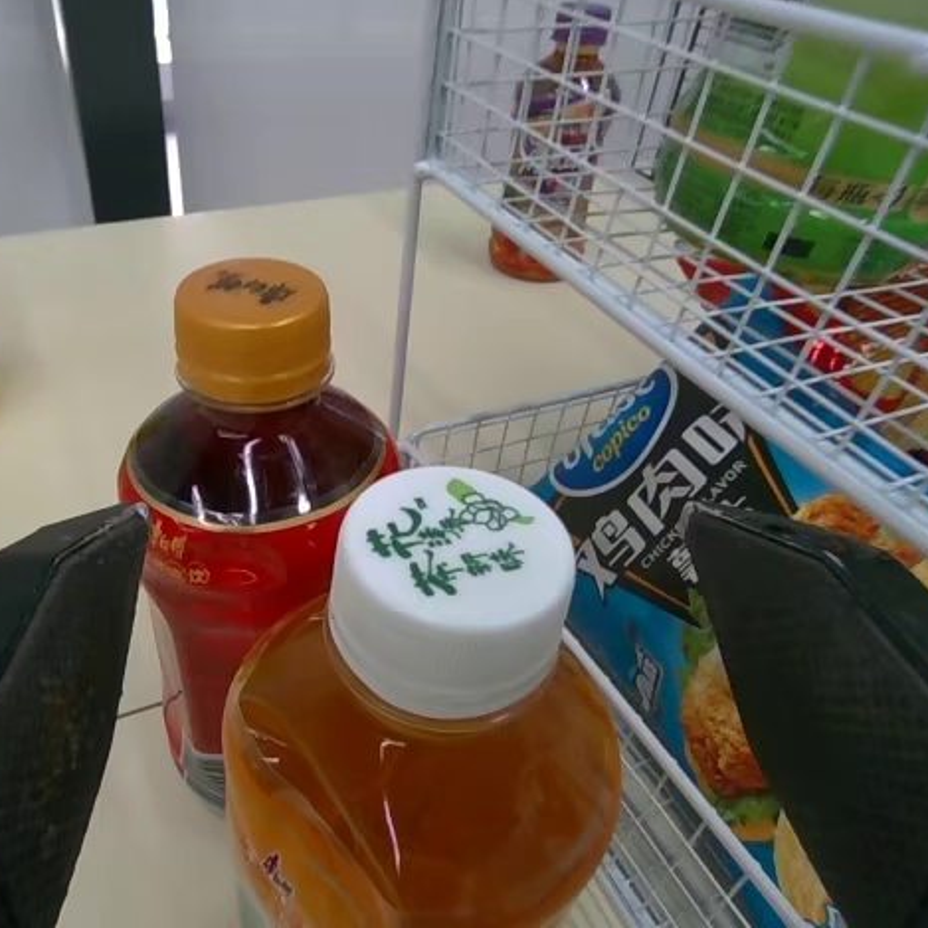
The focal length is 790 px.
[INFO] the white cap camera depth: 9.1 centimetres
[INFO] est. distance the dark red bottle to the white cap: 7.3 centimetres
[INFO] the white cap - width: 2.8 centimetres
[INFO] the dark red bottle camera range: 15.5 centimetres
